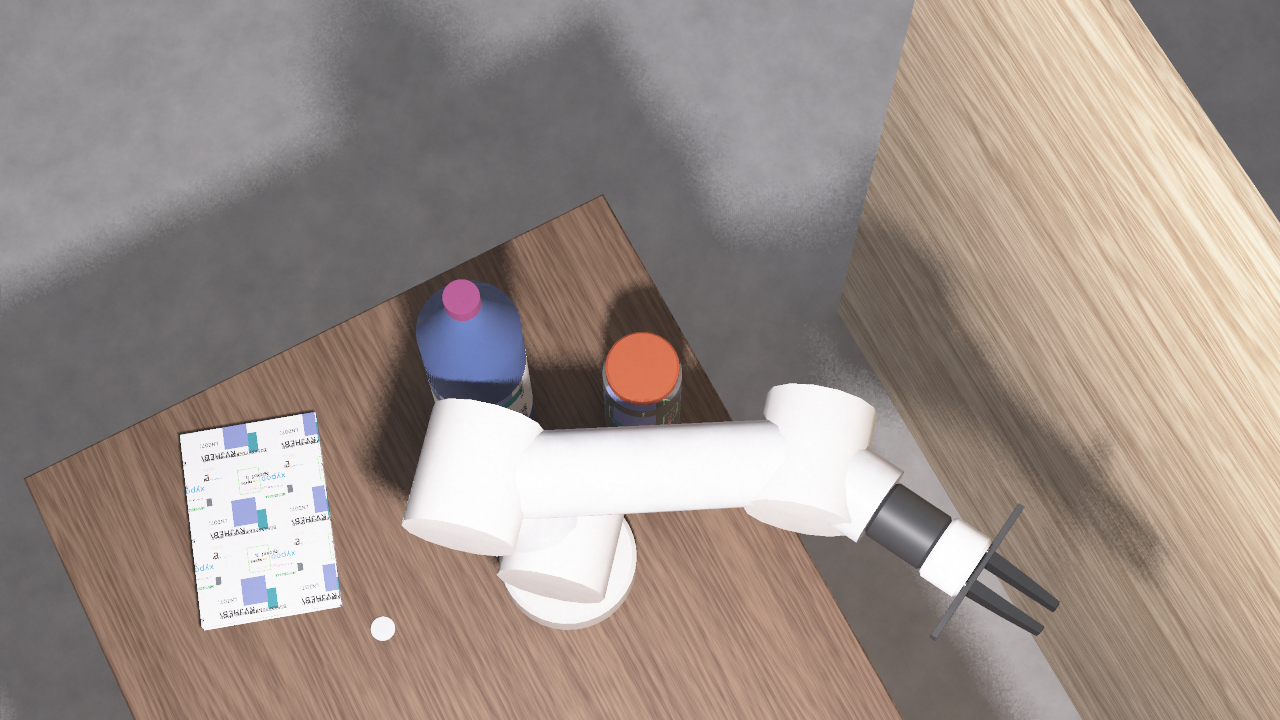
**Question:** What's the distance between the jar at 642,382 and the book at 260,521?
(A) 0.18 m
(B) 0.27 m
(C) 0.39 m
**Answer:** C

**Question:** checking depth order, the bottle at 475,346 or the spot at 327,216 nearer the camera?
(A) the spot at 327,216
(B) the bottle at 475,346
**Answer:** B

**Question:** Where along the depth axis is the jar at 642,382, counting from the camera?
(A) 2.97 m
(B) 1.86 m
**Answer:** B

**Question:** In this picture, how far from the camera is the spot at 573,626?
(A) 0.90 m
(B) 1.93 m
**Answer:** B

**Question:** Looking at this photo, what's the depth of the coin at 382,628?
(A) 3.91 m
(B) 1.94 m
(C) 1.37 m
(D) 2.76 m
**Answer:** B

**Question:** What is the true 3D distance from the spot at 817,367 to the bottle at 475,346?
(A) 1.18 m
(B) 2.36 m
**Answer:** A

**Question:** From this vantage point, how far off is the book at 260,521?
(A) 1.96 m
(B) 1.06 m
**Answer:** A

